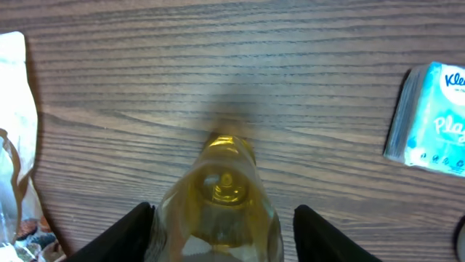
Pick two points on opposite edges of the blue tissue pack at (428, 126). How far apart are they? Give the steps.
Real size: about 7.5 cm
Endpoints: (423, 168), (437, 63)
Size in pixels = sqrt((437 - 423)^2 + (168 - 63)^2) = 106 px
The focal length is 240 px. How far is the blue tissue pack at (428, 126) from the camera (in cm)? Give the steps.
Distance = focal length * real size / size in pixels = 240 * 7.5 / 106 = 17.0 cm
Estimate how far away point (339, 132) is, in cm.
19.3
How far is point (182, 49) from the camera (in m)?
0.19
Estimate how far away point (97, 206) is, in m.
0.20
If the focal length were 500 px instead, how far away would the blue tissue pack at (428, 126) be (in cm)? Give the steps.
Distance = focal length * real size / size in pixels = 500 * 7.5 / 106 = 35.4 cm
